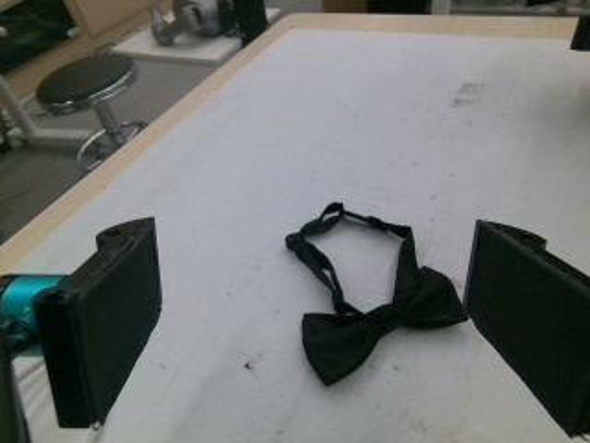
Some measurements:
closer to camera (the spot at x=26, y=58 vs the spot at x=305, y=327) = the spot at x=305, y=327
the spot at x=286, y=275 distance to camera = 294 mm
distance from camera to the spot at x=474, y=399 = 219 mm
